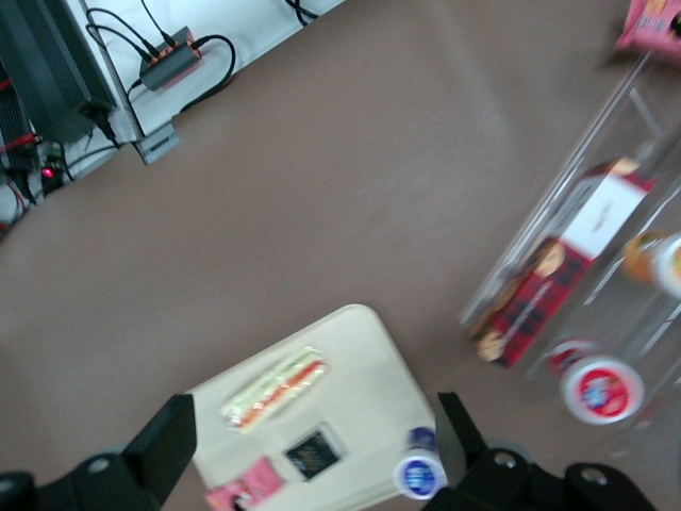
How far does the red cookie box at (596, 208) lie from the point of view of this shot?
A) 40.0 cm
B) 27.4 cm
A) 40.0 cm
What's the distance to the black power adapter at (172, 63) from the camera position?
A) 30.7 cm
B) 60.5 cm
B) 60.5 cm
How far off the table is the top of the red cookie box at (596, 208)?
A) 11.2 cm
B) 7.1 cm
A) 11.2 cm
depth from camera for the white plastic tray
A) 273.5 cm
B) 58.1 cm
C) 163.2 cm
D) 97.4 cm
B) 58.1 cm
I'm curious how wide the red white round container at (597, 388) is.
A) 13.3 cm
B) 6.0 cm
B) 6.0 cm
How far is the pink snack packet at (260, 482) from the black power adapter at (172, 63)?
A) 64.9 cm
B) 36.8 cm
A) 64.9 cm
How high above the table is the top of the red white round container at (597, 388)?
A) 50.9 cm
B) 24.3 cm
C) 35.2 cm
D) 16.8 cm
D) 16.8 cm
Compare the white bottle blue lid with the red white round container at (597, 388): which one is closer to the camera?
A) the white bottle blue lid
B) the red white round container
B) the red white round container
